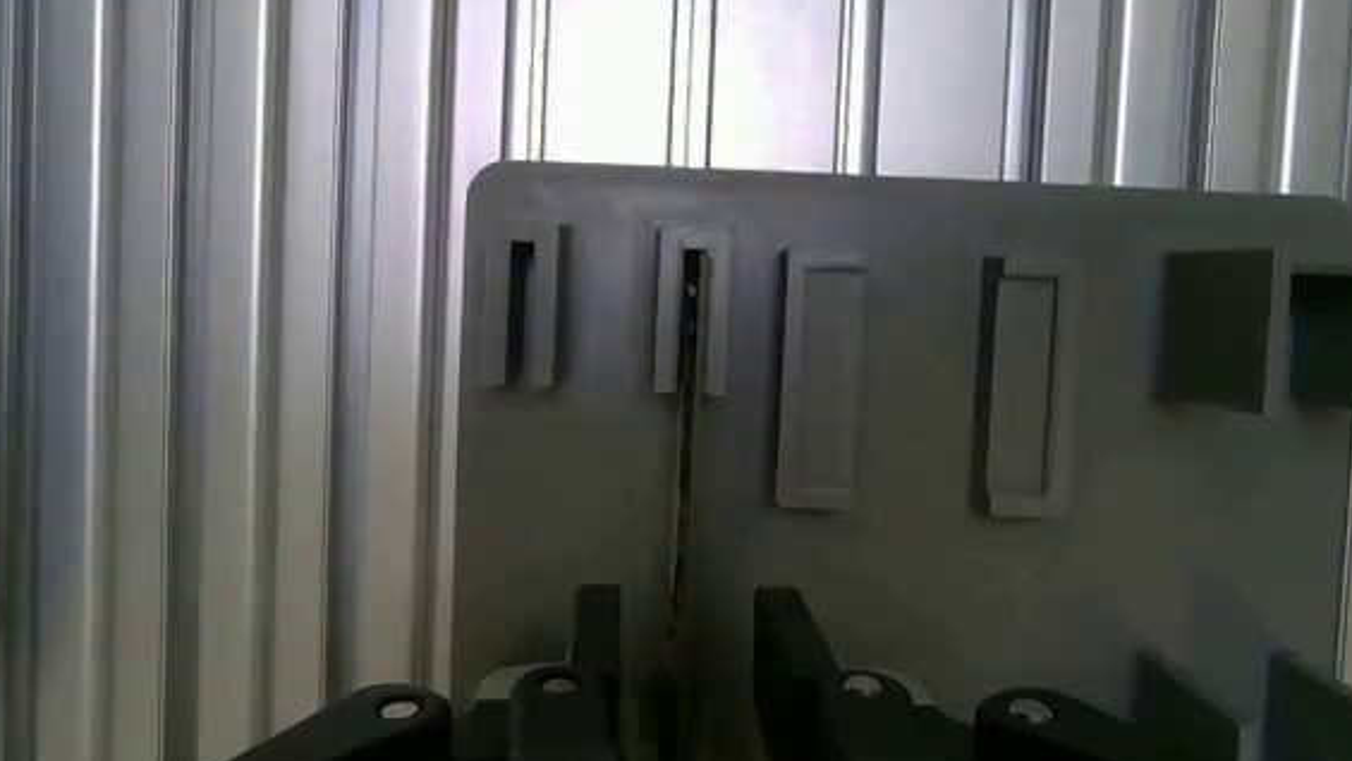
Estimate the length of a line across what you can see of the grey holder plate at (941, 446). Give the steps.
True size ≈ 20.8 cm
Edge pixels: (458, 502), (1345, 540)
Size in the image = √((1345 - 458)² + (540 - 502)²) = 888 px
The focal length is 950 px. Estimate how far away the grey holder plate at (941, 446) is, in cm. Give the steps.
Depth = focal length × true size / size in the image = 950 × 20.8 / 888 = 22.3 cm
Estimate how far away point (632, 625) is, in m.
0.220
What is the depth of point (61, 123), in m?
0.226
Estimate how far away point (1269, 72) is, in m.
0.223
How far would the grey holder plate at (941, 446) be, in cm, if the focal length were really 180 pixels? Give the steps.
Depth = focal length × true size / size in the image = 180 × 20.8 / 888 = 4.2 cm
